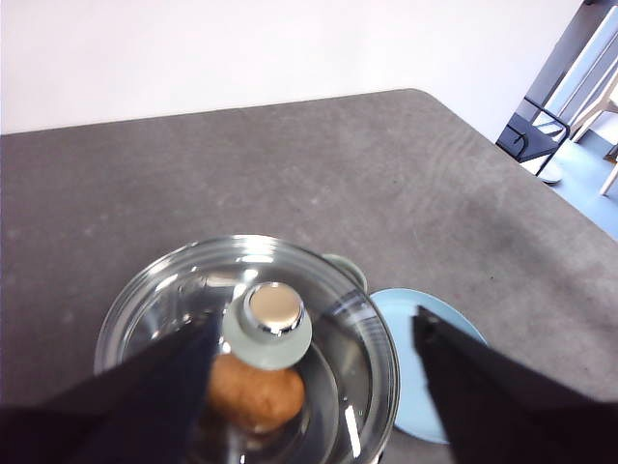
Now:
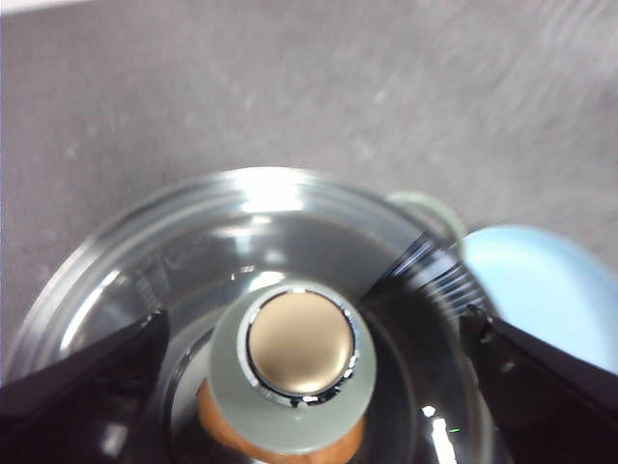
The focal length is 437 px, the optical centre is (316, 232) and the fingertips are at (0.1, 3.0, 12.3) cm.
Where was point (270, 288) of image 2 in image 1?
[258, 285]
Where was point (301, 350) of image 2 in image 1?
[276, 309]
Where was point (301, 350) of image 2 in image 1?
[276, 309]
